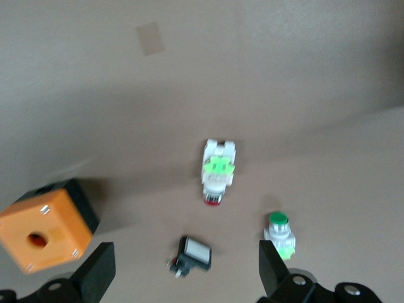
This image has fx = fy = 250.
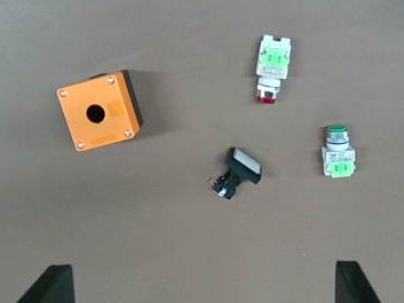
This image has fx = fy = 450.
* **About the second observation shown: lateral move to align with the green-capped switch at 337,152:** Right 138mm.
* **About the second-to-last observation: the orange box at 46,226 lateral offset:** Left 161mm.
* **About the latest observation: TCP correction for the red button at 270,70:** Right 52mm and up 72mm.
